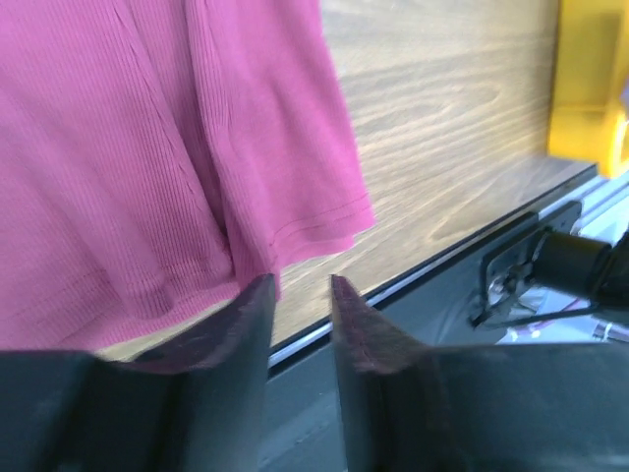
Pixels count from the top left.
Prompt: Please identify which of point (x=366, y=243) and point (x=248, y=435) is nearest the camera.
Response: Of point (x=248, y=435) and point (x=366, y=243), the one nearer the lens is point (x=248, y=435).

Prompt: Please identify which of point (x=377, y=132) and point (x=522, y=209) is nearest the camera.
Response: Of point (x=522, y=209) and point (x=377, y=132), the one nearer the lens is point (x=377, y=132).

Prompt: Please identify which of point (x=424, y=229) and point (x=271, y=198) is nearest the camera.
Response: Of point (x=271, y=198) and point (x=424, y=229), the one nearer the lens is point (x=271, y=198).

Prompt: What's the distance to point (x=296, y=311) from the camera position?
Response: From where the picture was taken, point (x=296, y=311) is about 23.5 cm away.

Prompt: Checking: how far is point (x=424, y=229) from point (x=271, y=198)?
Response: The segment joining point (x=424, y=229) and point (x=271, y=198) has a length of 13.9 cm.

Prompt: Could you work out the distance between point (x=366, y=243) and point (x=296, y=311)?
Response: A string stretched from point (x=366, y=243) to point (x=296, y=311) would measure 6.5 cm.

